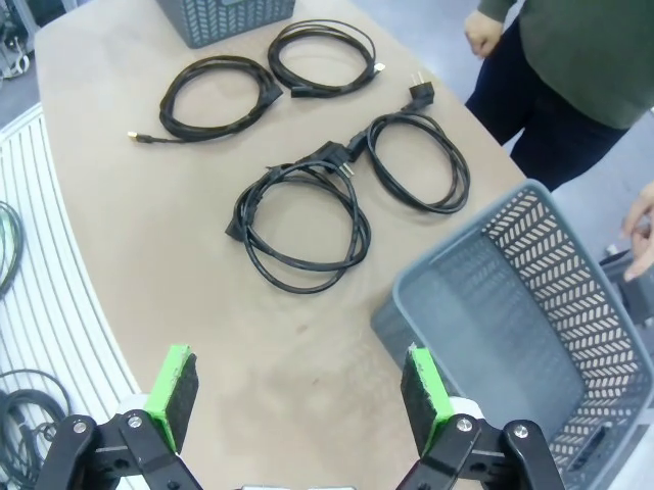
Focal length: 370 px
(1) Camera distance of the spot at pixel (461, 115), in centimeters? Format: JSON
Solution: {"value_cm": 53.7}
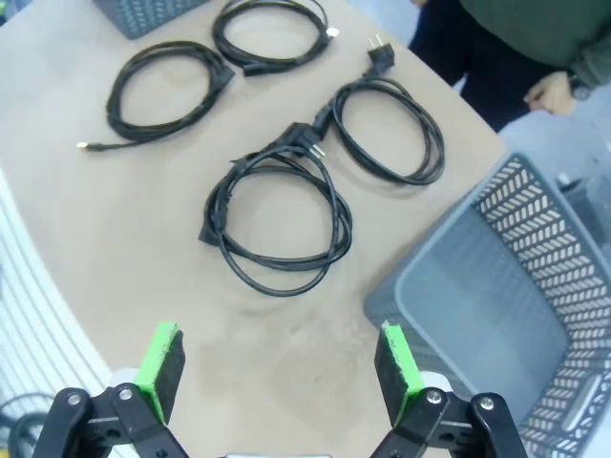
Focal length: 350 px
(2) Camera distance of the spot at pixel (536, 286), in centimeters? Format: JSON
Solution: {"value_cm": 39.9}
